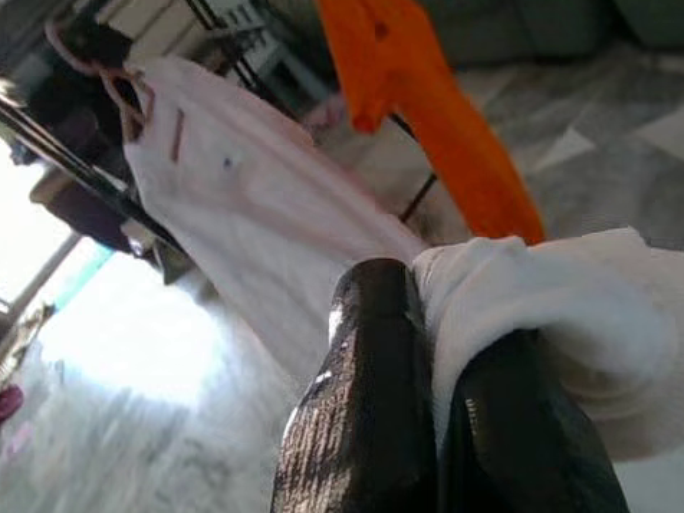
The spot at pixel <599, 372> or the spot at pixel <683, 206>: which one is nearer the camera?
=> The spot at pixel <599, 372>
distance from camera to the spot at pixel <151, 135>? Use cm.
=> Approximately 72.3 cm
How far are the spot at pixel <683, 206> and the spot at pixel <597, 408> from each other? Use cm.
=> Approximately 106.9 cm
